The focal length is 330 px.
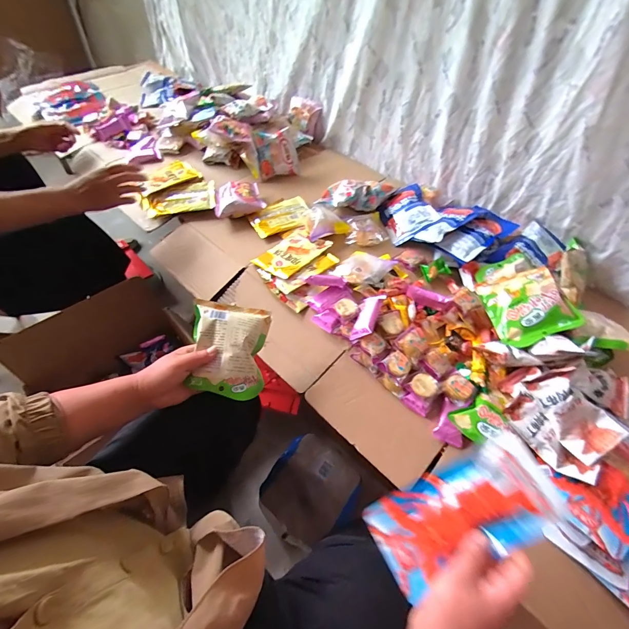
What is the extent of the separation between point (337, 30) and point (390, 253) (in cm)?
59.4

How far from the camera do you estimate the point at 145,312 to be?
35.85 inches

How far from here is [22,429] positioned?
38.4cm

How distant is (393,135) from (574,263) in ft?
1.731

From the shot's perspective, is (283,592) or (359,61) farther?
(359,61)

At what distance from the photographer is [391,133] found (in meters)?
0.867

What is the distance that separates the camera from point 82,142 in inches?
37.98

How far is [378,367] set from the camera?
56.1 cm

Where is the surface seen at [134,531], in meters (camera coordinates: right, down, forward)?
(-0.197, 0.236, 0.356)

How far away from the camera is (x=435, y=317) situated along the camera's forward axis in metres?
0.644

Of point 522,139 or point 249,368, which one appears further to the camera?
point 522,139

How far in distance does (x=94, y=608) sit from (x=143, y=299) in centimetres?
75.2

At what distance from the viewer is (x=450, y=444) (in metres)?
0.513

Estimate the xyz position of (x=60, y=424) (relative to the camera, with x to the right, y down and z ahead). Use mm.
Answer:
(-319, 138, 410)

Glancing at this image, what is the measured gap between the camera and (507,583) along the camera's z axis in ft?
1.056

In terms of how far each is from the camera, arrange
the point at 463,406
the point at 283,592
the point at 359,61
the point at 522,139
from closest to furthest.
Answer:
the point at 283,592 < the point at 463,406 < the point at 522,139 < the point at 359,61

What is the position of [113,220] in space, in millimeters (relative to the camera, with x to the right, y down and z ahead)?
(-858, -401, 1392)

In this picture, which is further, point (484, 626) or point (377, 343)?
point (377, 343)

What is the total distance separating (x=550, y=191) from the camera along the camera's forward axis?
0.690 m

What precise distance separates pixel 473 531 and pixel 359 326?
1.061 ft

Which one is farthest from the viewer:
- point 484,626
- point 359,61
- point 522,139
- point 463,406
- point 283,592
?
point 359,61

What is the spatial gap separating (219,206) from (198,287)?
0.206m

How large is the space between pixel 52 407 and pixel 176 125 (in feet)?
2.908
